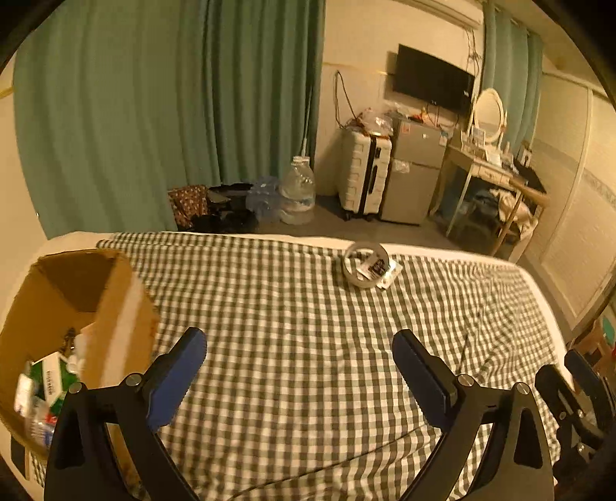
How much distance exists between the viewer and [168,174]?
129.4cm

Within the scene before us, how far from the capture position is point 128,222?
0.910 meters

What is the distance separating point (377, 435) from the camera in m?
0.226

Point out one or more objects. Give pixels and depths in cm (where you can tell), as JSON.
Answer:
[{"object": "suitcase", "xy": [366, 173], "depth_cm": 150.7}, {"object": "cardboard box", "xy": [80, 308]}, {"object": "small printed packet", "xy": [387, 275], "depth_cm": 40.4}, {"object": "checked cloth", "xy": [288, 308], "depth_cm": 36.9}, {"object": "small fridge", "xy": [416, 170], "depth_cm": 144.5}, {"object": "desk", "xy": [497, 173]}]

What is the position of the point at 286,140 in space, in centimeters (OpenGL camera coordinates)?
(-12.1, 100.3, -178.0)

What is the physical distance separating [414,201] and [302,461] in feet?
5.857

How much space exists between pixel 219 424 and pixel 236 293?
8.44 inches

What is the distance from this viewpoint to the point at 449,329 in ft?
1.122

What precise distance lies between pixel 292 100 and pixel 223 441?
2022 millimetres

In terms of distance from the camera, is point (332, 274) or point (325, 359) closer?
point (325, 359)

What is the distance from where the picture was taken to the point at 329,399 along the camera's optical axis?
26.8cm

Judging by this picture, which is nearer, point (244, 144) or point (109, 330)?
point (109, 330)

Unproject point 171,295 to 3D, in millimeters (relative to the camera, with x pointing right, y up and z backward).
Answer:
(-230, -61, -370)

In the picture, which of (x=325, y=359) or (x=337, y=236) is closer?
(x=325, y=359)

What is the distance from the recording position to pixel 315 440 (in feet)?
0.734

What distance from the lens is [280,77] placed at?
143.5 cm

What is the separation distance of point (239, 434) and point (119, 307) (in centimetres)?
21.7

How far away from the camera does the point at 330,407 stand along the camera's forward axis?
0.259m
